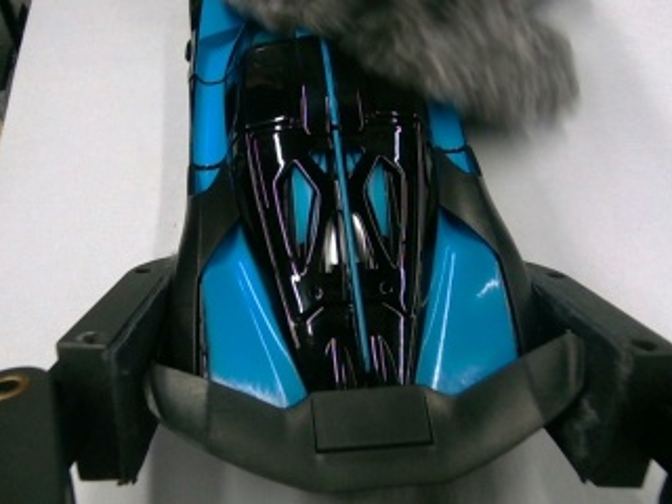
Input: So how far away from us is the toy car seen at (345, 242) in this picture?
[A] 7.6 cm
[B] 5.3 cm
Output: [A] 7.6 cm
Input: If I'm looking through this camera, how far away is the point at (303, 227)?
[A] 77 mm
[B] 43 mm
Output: [A] 77 mm
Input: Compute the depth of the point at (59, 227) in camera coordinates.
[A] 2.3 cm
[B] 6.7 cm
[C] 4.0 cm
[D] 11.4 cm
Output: [D] 11.4 cm
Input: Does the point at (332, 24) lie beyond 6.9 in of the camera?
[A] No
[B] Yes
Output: [A] No
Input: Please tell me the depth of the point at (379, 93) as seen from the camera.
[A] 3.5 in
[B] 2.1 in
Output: [A] 3.5 in
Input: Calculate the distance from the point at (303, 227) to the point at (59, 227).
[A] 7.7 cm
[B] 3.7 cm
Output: [A] 7.7 cm
